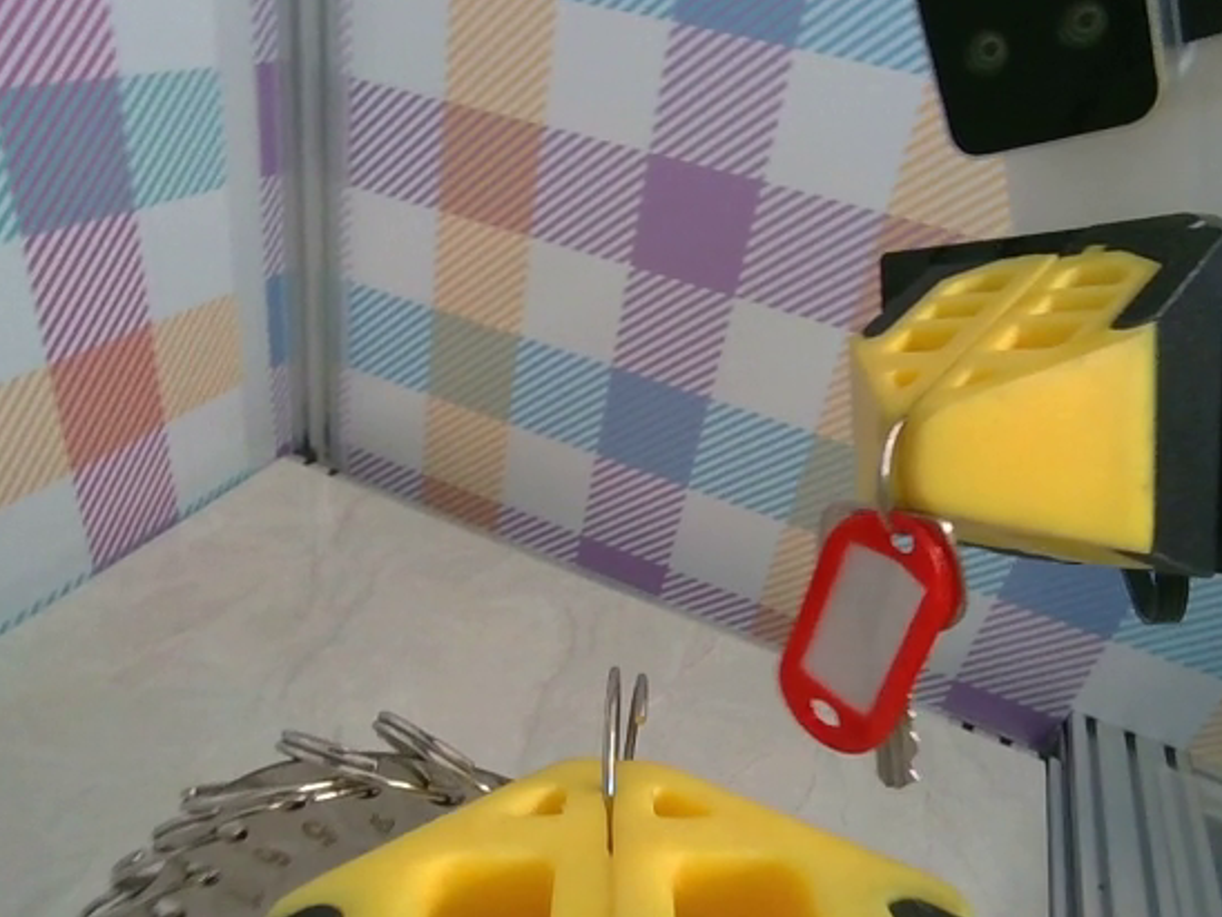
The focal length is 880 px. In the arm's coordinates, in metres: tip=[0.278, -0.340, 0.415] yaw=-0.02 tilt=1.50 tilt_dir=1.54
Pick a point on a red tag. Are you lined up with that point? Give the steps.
Red tag: pixel (868, 623)
Going straight down, the gripper lands: below the image
Error right in the image: about 0.043 m
Error up in the image: about 0.046 m
Image right, in the arm's axes = (cos(yaw), sin(yaw)) = (cos(-0.02), sin(-0.02)) = (1.000, -0.020)
Image up, in the arm's axes = (-sin(yaw), cos(yaw)) = (0.020, 1.000)
Move = error right * image right + error up * image up = 0.043 * (1.000, -0.020) + 0.046 * (0.020, 1.000) = (0.044, 0.045) m
Goal = tip + move = (0.278, -0.340) + (0.044, 0.045) = (0.322, -0.295) m
Distance to move = sqrt(0.044^2 + 0.045^2) = 0.063 m
Lined up (within 0.02 m)? 0.063 >= 0.02, so no
